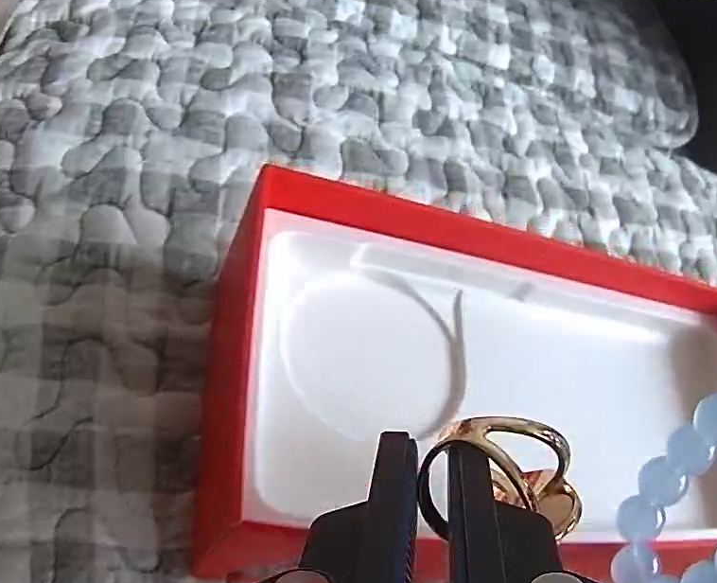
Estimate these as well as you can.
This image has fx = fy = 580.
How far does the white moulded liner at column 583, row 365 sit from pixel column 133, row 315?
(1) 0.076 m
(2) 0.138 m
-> 2
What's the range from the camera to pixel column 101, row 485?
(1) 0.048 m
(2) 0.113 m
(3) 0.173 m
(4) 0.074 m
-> 3
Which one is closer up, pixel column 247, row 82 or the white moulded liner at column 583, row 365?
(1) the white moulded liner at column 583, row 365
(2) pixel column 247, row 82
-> 1
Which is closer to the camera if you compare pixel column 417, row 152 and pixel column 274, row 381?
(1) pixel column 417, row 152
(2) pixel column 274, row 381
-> 2
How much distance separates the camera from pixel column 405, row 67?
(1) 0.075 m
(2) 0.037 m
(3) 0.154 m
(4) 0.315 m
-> 4
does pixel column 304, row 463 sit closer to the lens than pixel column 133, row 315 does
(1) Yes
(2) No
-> 1
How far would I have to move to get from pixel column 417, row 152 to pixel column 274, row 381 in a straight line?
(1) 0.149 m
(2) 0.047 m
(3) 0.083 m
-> 1
